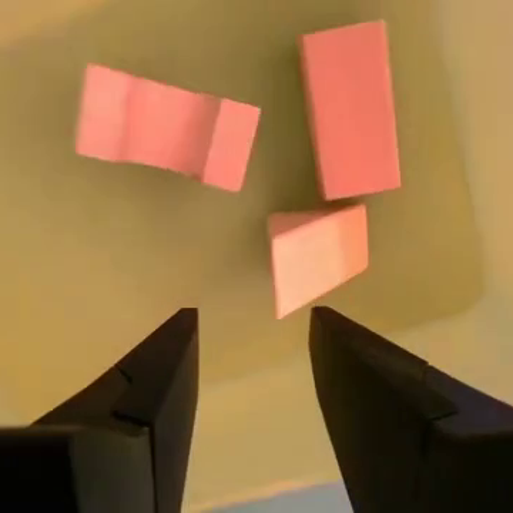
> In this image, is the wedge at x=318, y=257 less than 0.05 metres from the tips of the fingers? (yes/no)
No.
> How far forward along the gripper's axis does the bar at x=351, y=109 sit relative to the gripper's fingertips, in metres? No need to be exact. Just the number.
0.08
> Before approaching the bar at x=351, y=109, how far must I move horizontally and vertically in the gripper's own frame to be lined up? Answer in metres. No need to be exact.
right 0.04 / up 0.05
